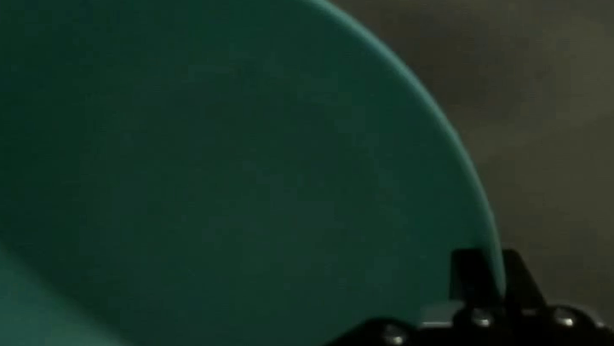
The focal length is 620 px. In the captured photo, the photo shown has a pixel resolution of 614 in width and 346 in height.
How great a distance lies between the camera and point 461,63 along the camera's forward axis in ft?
1.034

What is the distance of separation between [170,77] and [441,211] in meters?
0.093

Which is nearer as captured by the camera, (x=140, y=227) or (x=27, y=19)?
(x=27, y=19)

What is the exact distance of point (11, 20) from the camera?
0.586 ft

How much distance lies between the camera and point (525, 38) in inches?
12.16

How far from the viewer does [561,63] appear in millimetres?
310

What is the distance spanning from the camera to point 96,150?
0.219 metres

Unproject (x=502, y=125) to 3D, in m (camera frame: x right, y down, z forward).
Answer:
(0.102, -0.025, 0.320)

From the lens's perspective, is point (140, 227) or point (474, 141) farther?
point (474, 141)

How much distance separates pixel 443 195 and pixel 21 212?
0.144m

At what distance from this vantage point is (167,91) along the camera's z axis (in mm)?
206

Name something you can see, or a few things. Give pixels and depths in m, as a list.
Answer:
- bowl (161, 170): 0.223 m

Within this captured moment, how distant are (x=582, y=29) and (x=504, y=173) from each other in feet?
0.266

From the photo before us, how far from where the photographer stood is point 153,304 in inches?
9.39

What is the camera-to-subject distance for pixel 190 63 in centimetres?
19.7

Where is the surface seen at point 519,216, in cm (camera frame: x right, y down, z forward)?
(11.6, 2.4, 33.1)

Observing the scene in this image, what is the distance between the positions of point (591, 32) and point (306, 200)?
184 mm

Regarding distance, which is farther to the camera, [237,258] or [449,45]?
[449,45]
